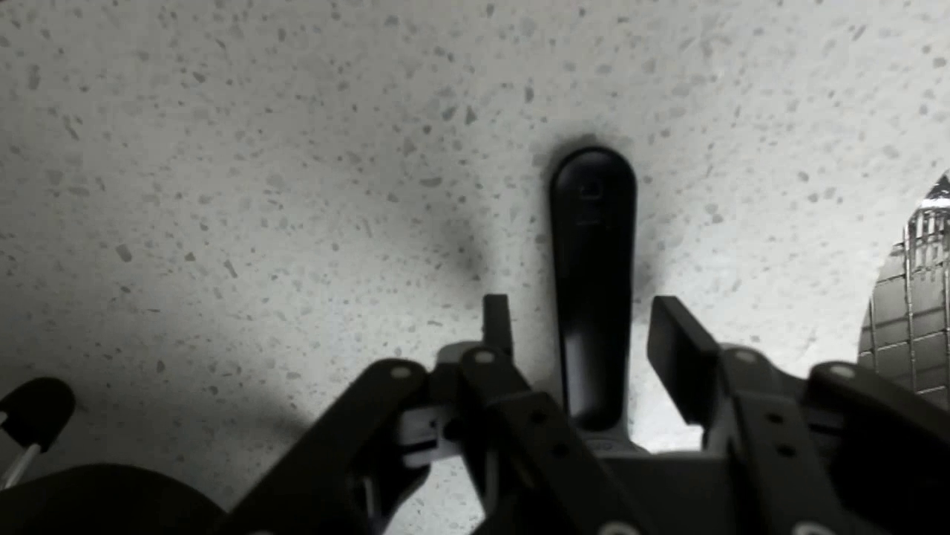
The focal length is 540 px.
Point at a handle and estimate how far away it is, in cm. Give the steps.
Position in the image: (594, 275)
Endpoints: (593, 146), (593, 432)
Size in pixels = 432 − 146 = 286 px
Actual size ≈ 8.7 cm
Depth = focal length × actual size / size in pixels = 540 × 8.7 / 286 = 16.4 cm
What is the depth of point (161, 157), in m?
0.154
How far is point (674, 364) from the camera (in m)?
0.147
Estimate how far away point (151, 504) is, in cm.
12.5
